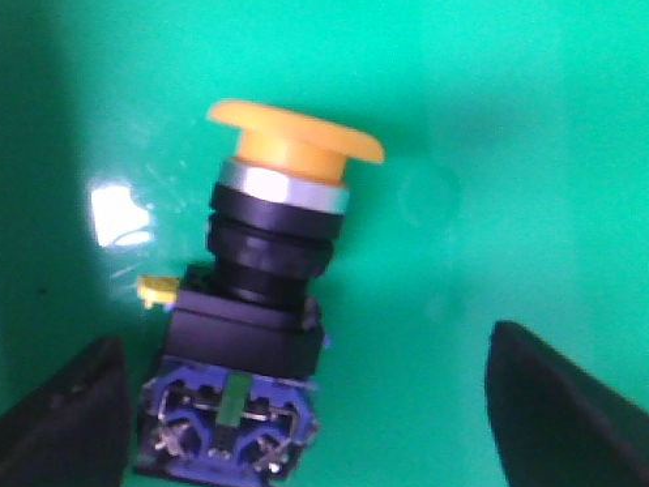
Query: From this vantage point, how far off is point 216,456? Round it. Answer in a sentence.
Result: The estimated depth of point 216,456 from the camera is 5 in.
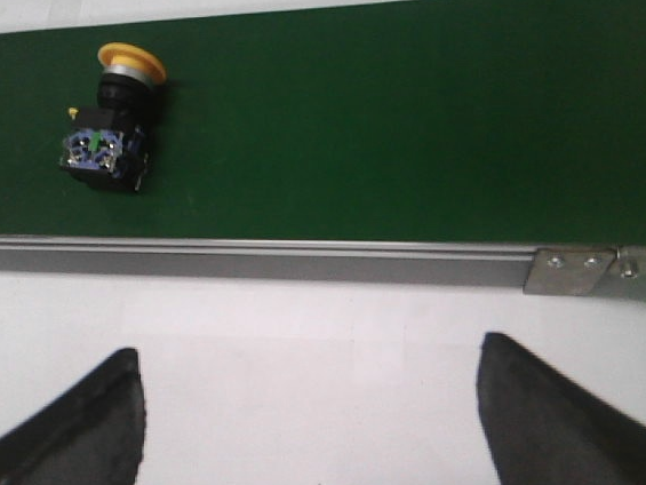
Query: From this vantage point, how far off is point 523,288? Round it. Answer in a sentence.
Result: The estimated depth of point 523,288 from the camera is 13 in.
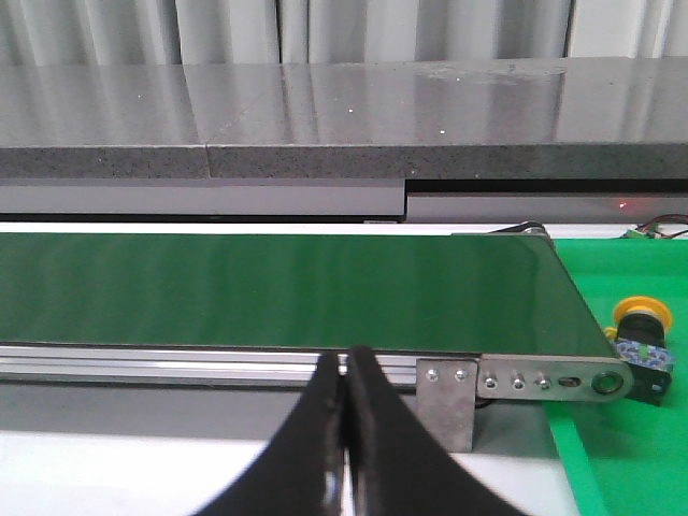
Query: From this vantage point, how far off is point 153,273? Round it. Answer in a sentence.
Result: The estimated depth of point 153,273 from the camera is 15 in.
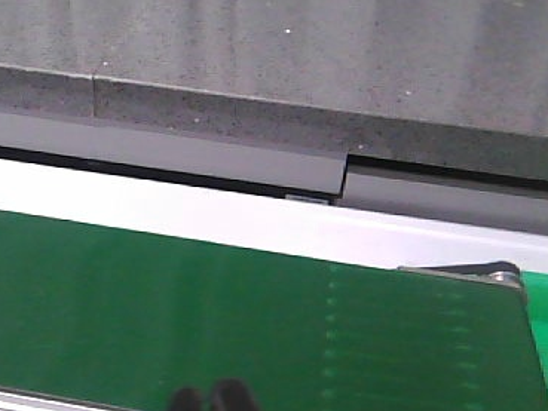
Query: From this vantage point, how far off is point 122,272? Round it. Answer in a sentence.
Result: The estimated depth of point 122,272 from the camera is 17 in.
